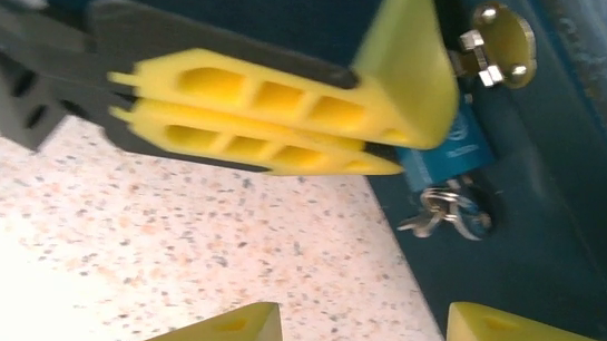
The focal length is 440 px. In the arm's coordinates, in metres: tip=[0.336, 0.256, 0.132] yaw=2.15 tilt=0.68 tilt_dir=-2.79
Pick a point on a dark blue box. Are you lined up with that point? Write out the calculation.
Dark blue box: pixel (579, 113)
Where the gripper would land if lowered vertically: (318, 283)
Error right in the picture ≈ 0.043 m
Error up in the picture ≈ 0.044 m
Picture right, in the arm's axes = (cos(yaw), sin(yaw)) = (cos(2.15), sin(2.15)) = (-0.547, 0.837)
Picture up, in the arm's axes = (-sin(yaw), cos(yaw)) = (-0.837, -0.547)
Move = error right × picture right + error up × picture up = 0.043 × (-0.547, 0.837) + 0.044 × (-0.837, -0.547) = (-0.060, 0.012) m
New position = tip + move = (0.336, 0.256) + (-0.060, 0.012) = (0.276, 0.268) m
Length of the move = √((-0.060)² + 0.012²) = 0.061 m
Lined up (within 0.02 m)? 0.061 ≥ 0.02, so no
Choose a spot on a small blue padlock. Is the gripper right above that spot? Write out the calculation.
Small blue padlock: pixel (451, 157)
Where the gripper would land if lowered vertically: (318, 283)
Error right in the picture ≈ 0.020 m
Error up in the picture ≈ 0.037 m
Picture right, in the arm's axes = (cos(yaw), sin(yaw)) = (cos(2.15), sin(2.15)) = (-0.547, 0.837)
Picture up, in the arm's axes = (-sin(yaw), cos(yaw)) = (-0.837, -0.547)
Move = error right × picture right + error up × picture up = 0.020 × (-0.547, 0.837) + 0.037 × (-0.837, -0.547) = (-0.042, -0.003) m
New position = tip + move = (0.336, 0.256) + (-0.042, -0.003) = (0.294, 0.253) m
Length of the move = √((-0.042)² + (-0.003)²) = 0.042 m
Lined up (within 0.02 m)? 0.042 ≥ 0.02, so no
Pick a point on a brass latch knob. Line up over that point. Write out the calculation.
Brass latch knob: pixel (498, 40)
Where the gripper would land if lowered vertically: (318, 283)
Error right in the picture ≈ 0.030 m
Error up in the picture ≈ 0.063 m
Picture right, in the arm's axes = (cos(yaw), sin(yaw)) = (cos(2.15), sin(2.15)) = (-0.547, 0.837)
Picture up, in the arm's axes = (-sin(yaw), cos(yaw)) = (-0.837, -0.547)
Move = error right × picture right + error up × picture up = 0.030 × (-0.547, 0.837) + 0.063 × (-0.837, -0.547) = (-0.069, -0.009) m
New position = tip + move = (0.336, 0.256) + (-0.069, -0.009) = (0.267, 0.247) m
Length of the move = √((-0.069)² + (-0.009)²) = 0.070 m
Already lined up (within 0.02 m)? 0.070 ≥ 0.02, so no
